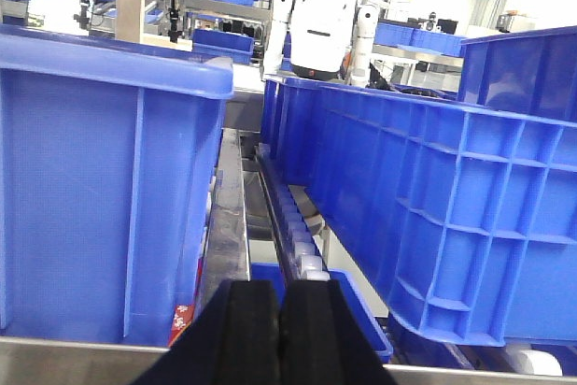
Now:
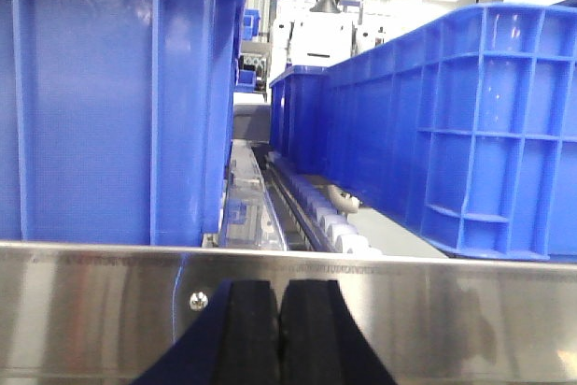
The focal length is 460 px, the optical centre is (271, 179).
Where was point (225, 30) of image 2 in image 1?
[210, 124]
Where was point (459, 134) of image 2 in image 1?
[432, 222]
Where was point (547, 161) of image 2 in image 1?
[513, 255]
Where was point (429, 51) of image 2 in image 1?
[413, 125]
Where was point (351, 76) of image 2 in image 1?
[341, 106]
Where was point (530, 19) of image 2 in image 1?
[511, 124]
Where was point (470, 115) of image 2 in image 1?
[444, 206]
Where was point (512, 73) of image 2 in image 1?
[488, 172]
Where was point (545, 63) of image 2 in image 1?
[521, 166]
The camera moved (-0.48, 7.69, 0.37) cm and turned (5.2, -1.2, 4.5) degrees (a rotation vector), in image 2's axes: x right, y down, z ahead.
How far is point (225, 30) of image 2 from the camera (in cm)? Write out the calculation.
Match in image 1: (210, 124)
Lens distortion: small
With the camera's turn undone = (210, 124) rotated by (-5.2, 1.2, -4.5) degrees = (218, 171)
Disparity in y = 171 − 30 = 141 px
Pixels from centre = 171 − 179 = -8 px
Depth = (focal length × move down − pixels from centre × move ahead) / disparity = (460 × 7.69 − (-8) × 0.37) / 141 = (3537.4 − (-2.96)) / 141 = 3540.36 / 141 = 25.1 cm
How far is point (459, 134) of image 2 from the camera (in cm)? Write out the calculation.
Match in image 1: (432, 222)
Lens distortion: small
With the camera's turn undone = (432, 222) rotated by (-5.2, 1.2, -4.5) degrees = (449, 252)
Disparity in y = 252 − 134 = 118 px
Pixels from centre = 252 − 179 = 73 px
Depth = (focal length × move down − pixels from centre × move ahead) / disparity = (460 × 7.69 − 73 × 0.37) / 118 = (3537.4 − 27.01) / 118 = 3510.39 / 118 = 29.7 cm
